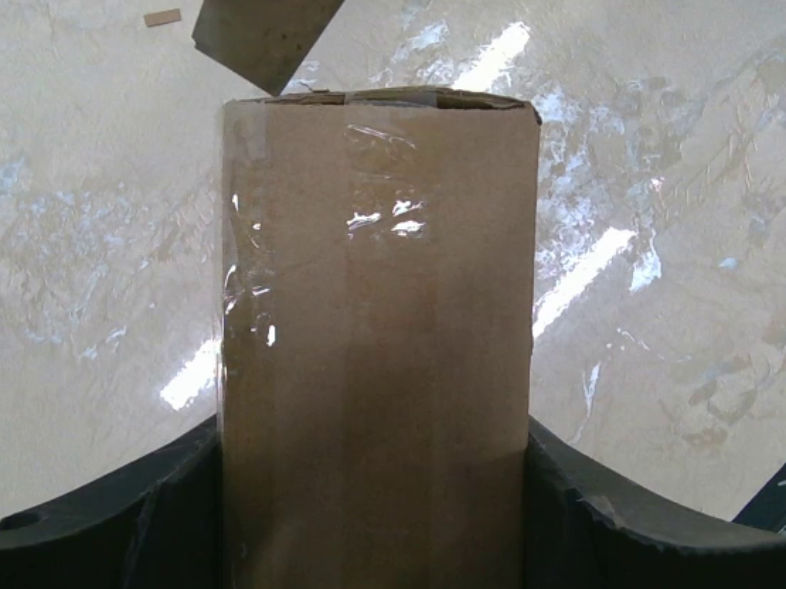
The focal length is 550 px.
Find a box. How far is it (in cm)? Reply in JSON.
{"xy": [380, 214], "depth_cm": 10.3}
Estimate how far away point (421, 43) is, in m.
0.284
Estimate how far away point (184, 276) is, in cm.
28.4
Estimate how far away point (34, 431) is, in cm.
28.4
